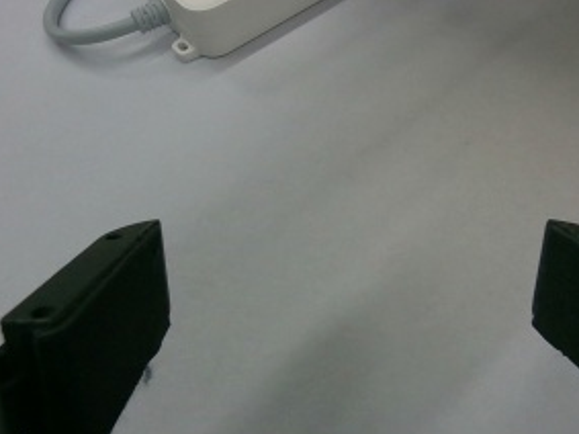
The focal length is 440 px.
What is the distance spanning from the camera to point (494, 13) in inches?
8.82

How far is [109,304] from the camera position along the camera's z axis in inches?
2.93

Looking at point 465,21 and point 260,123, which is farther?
point 465,21

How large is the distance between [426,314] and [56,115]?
0.19 meters

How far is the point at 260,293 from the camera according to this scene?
0.16m

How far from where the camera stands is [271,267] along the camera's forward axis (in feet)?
0.54

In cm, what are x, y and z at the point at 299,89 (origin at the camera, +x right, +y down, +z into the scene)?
(0.5, -6.1, 21.0)

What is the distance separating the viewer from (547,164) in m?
0.17

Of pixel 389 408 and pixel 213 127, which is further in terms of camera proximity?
pixel 213 127

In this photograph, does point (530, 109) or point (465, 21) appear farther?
point (465, 21)

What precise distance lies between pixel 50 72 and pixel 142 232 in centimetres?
19.0

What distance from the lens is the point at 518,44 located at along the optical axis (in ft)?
0.69

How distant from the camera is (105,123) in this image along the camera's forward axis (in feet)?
0.69

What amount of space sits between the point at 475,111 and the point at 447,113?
0.01 metres

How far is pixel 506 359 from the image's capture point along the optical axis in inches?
5.43

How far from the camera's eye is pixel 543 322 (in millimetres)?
91

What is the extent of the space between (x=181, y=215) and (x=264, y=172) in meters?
0.04

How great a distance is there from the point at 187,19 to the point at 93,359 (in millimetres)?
184

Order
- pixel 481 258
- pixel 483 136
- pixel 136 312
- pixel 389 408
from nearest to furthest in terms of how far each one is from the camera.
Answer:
pixel 136 312, pixel 389 408, pixel 481 258, pixel 483 136

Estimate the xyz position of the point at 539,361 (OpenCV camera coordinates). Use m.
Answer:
(0.079, 0.046, 0.136)

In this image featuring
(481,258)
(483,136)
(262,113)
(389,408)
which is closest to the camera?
(389,408)

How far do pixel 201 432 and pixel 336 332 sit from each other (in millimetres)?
52

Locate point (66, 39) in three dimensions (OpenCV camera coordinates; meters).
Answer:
(-0.117, -0.094, 0.238)
